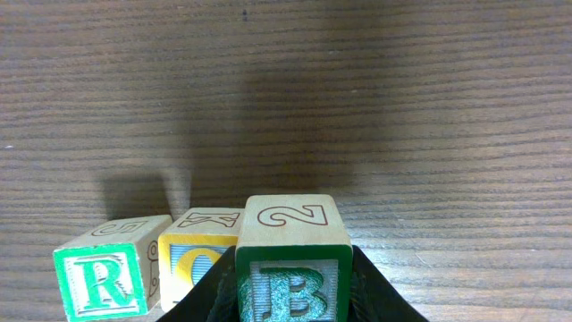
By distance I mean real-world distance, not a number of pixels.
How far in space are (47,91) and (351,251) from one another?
13.8 cm

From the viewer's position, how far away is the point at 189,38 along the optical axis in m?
0.117

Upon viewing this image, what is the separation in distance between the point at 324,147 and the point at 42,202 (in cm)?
12.8

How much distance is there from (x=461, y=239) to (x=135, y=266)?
0.131m

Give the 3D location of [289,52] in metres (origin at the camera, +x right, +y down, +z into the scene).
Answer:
(0.000, -0.044, 0.117)

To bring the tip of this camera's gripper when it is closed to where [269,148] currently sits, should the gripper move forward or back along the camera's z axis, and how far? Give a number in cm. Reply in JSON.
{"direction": "forward", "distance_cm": 2.8}

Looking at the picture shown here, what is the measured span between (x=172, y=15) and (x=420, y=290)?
0.159 meters

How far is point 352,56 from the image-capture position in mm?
117

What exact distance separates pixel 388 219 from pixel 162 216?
0.098 metres

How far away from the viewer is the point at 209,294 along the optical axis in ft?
0.215

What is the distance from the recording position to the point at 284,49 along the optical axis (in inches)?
4.61

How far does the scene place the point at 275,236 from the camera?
0.077 m

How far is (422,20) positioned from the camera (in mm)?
114

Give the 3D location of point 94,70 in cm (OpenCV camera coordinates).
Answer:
(-8.1, -3.8, 12.0)

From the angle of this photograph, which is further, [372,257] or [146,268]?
[372,257]

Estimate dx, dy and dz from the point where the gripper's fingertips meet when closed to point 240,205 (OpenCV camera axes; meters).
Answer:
(-0.020, -0.015, 0.031)

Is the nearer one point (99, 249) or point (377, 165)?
point (99, 249)

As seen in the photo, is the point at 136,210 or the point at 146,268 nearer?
the point at 146,268

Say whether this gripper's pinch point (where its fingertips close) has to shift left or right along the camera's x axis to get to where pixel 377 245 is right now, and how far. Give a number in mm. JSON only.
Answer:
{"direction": "right", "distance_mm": 40}

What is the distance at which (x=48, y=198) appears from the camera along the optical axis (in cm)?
12.8

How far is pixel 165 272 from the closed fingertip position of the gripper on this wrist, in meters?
0.041

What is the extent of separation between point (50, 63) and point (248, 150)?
0.296 ft

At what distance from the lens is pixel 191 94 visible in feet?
0.395

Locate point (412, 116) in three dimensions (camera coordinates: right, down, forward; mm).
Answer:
(51, -18, 120)

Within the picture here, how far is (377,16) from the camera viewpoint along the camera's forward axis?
0.115 metres
